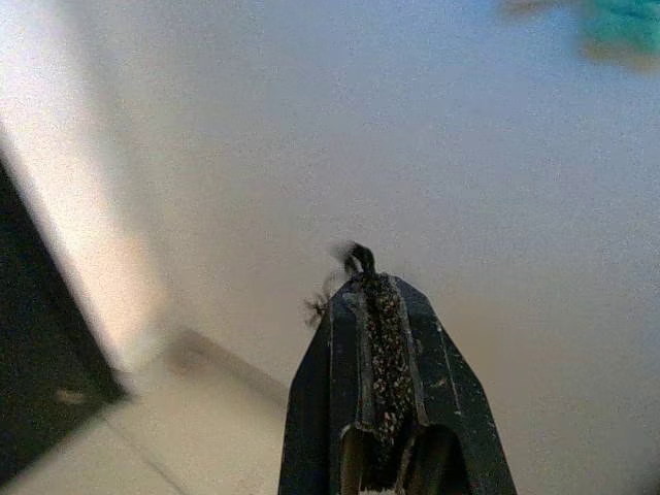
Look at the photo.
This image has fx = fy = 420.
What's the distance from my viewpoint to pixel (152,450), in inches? It's roughly 35.0 in from the lens.
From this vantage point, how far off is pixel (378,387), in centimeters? Roughly 7.1 cm.
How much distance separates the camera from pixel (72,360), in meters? That's 0.875 m.
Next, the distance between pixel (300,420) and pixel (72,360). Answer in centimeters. Just about 98.4 cm.
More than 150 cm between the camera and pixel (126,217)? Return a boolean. false
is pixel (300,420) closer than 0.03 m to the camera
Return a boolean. false
